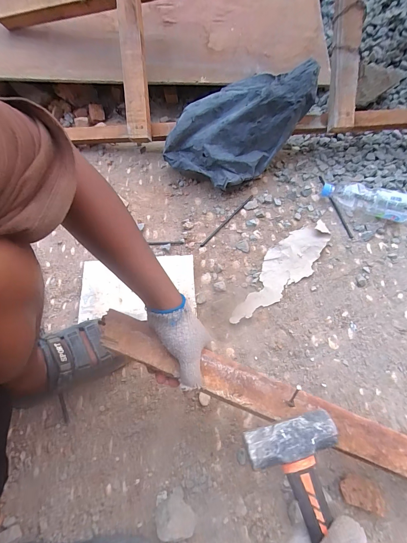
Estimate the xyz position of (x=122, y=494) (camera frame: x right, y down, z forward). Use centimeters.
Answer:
(-14.1, 38.7, 47.8)

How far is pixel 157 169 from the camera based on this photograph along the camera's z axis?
82.3 cm

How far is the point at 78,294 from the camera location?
2.160 feet

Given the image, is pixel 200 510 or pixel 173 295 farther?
pixel 200 510

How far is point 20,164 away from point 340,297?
61.5 centimetres

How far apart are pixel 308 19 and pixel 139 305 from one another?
3.549 ft

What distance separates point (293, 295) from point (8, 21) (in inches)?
45.17

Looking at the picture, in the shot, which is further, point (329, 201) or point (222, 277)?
point (329, 201)

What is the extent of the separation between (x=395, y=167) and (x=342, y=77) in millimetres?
286

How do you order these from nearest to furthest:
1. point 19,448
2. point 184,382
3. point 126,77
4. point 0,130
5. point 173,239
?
point 0,130
point 184,382
point 19,448
point 173,239
point 126,77

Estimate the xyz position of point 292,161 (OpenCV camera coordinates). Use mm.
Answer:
(259, -317, 797)

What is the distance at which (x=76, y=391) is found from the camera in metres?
0.553

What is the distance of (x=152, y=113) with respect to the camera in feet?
3.224

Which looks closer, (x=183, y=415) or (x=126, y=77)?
(x=183, y=415)

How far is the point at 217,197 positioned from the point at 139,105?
1.116 feet

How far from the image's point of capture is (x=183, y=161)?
730 millimetres

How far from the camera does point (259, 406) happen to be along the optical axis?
394 mm

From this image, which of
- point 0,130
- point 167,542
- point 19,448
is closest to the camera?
point 0,130

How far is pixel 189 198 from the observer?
773mm

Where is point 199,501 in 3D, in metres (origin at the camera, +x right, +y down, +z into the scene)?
(-0.006, 0.388, 0.465)

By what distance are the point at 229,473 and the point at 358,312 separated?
1.342 ft

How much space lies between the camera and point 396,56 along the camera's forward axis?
834mm

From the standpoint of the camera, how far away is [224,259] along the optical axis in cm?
67.6
